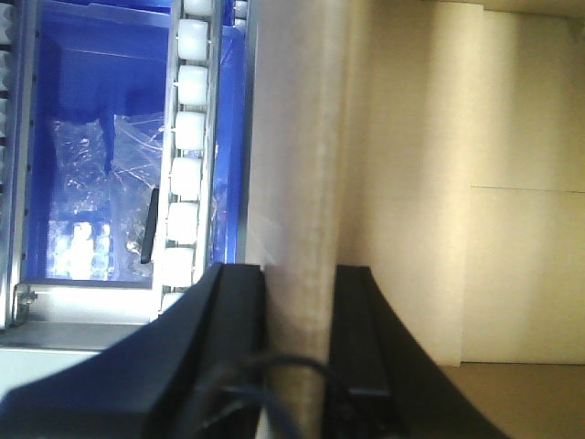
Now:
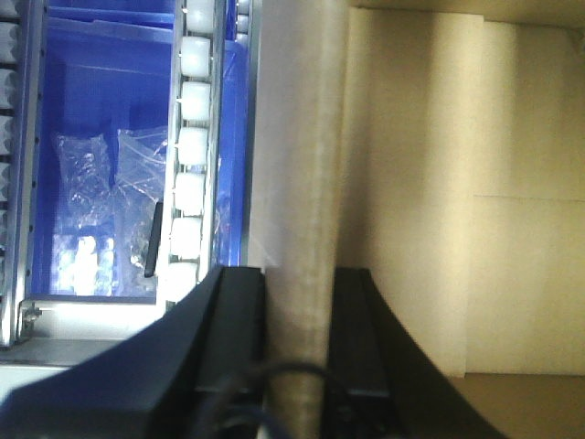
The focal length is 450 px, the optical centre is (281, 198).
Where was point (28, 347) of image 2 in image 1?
[23, 330]
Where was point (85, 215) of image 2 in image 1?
[81, 200]
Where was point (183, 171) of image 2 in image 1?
[179, 156]
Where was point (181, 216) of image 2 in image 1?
[178, 201]
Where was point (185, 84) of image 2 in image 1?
[182, 67]
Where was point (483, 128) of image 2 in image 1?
[482, 115]
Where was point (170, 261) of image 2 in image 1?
[166, 246]
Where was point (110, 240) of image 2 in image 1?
[106, 225]
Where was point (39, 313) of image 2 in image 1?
[35, 296]
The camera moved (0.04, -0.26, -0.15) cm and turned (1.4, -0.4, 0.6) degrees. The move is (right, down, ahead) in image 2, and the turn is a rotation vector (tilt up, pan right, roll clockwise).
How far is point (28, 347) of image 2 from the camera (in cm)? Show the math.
In image 1: (23, 330)
Lens distortion: small
Without the rotation = (23, 330) rotated by (-1.4, 0.4, -0.6) degrees = (27, 344)
Parallax in y = 344 - 347 = -3 px, too small to triangulate
Depth: about 35.1 cm
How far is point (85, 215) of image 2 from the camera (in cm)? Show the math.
In image 1: (81, 200)
Lens distortion: small
Without the rotation = (81, 200) rotated by (-1.4, 0.4, -0.6) degrees = (85, 213)
Parallax in y = 213 - 215 = -2 px, too small to triangulate
Depth: about 82.3 cm
